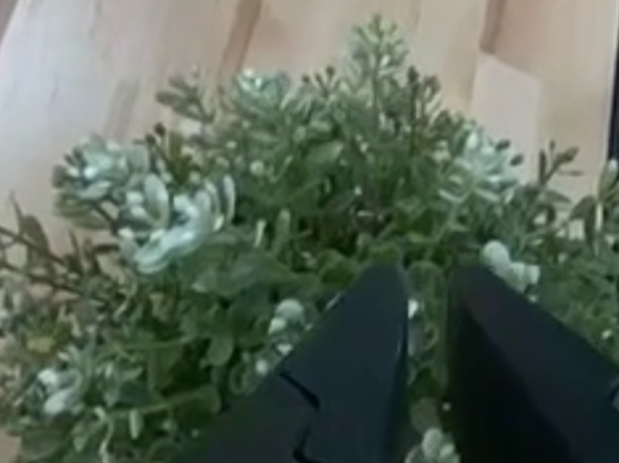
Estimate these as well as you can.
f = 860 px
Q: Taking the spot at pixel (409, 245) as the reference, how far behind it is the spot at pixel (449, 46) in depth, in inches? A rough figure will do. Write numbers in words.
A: Ten inches.
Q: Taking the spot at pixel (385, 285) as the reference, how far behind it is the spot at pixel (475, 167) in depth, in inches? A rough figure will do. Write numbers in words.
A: Four inches.
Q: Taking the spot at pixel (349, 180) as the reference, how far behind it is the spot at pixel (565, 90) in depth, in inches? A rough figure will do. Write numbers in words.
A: Eleven inches.
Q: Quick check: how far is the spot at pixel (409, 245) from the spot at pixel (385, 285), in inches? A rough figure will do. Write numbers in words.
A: Three inches.
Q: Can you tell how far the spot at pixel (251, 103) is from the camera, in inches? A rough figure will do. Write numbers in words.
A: Eight inches.
